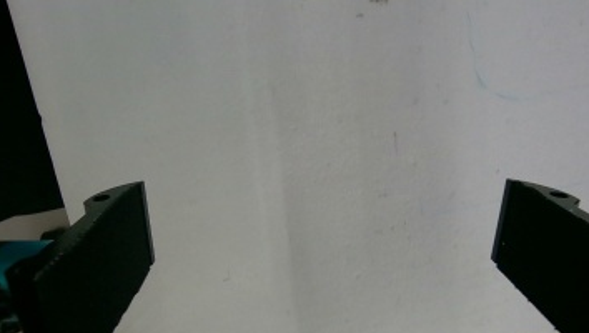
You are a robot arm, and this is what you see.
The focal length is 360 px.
From this vantage point, how far off is the spot at x=481, y=202 in cm? Number only. -> 27
Next: depth of the spot at x=260, y=288 minus depth of the spot at x=558, y=245. Use cm. Number only. -> 19
What is the depth value of the spot at x=127, y=57 in cm? Number only. -> 24
Estimate depth: the spot at x=478, y=14. Use cm. Number only. -> 25
Between the spot at x=554, y=185 and the spot at x=478, y=14, how far is it in cm? Number only. -> 14
